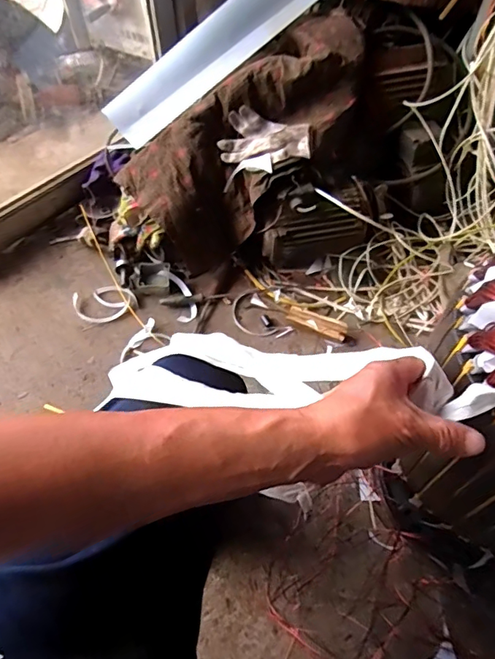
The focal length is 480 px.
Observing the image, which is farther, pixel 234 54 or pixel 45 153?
pixel 45 153

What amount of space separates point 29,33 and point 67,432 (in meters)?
1.210

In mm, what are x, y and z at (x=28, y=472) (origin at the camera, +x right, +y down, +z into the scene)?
(-132, 86, 291)

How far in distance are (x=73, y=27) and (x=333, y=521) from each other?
1.503 meters

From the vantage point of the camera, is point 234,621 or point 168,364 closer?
point 168,364

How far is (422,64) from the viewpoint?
1.062 m

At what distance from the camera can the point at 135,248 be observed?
1072mm

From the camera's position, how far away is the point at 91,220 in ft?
3.947

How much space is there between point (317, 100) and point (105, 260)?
605mm

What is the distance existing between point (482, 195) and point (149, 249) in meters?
0.771

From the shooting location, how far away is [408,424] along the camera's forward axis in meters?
0.323

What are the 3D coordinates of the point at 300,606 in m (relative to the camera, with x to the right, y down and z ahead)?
(0.083, 0.440, 0.782)

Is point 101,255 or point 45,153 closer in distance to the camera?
point 101,255

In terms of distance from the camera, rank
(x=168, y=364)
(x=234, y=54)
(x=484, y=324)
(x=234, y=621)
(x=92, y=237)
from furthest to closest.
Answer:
(x=92, y=237)
(x=234, y=54)
(x=234, y=621)
(x=168, y=364)
(x=484, y=324)

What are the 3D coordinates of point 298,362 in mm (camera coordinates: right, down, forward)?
(49, 32, 471)

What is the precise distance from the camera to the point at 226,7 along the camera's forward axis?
105.4 centimetres

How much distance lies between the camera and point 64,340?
104.8 centimetres

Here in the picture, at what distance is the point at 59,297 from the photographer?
110.7cm

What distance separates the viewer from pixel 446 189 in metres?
1.135

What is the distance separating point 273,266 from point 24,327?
1.892 feet

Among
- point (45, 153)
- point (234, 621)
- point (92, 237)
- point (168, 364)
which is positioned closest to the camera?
point (168, 364)

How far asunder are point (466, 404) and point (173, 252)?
2.772ft

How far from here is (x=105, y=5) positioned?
4.270 ft
